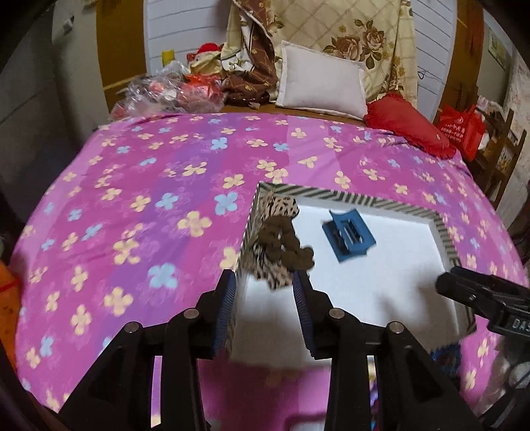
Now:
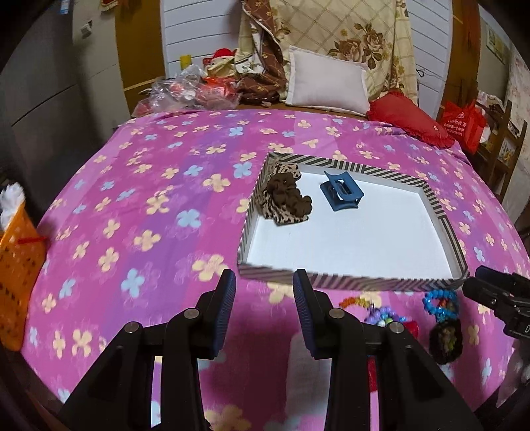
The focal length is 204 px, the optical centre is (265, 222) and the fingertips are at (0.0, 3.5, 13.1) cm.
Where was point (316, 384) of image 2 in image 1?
out of view
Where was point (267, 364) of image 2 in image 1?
out of view
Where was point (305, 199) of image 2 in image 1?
[306, 253]
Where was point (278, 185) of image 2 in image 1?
[273, 241]
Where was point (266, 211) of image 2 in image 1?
[258, 270]
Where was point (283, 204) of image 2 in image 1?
[278, 260]
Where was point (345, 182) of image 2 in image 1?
[354, 224]
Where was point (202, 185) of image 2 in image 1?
[177, 227]
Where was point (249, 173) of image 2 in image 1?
[235, 207]
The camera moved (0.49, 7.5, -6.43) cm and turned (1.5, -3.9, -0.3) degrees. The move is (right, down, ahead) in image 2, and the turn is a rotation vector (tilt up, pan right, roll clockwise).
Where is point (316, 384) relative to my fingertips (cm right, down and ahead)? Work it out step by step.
Same point in image 1: out of view, so can't triangulate
Estimated depth ≈ 12.6 cm
Right of the camera ≈ 4.2 cm
Down from the camera ≈ 13.3 cm
Offset = (right, down, depth) - fingertips = (4.2, 13.3, 12.6) - (0.0, 3.5, 13.1) = (4.2, 9.8, -0.5) cm
Would closing now pinch that exact spot? no
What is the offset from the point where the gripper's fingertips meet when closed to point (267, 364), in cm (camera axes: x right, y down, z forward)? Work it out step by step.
Same point in image 1: out of view, so can't triangulate
Estimated depth ≈ 16.4 cm
Right of the camera ≈ 0.2 cm
Down from the camera ≈ 13.7 cm
Offset = (right, down, depth) - fingertips = (0.2, 13.7, 16.4) - (0.0, 3.5, 13.1) = (0.2, 10.2, 3.3) cm
Would closing now pinch that exact spot? no
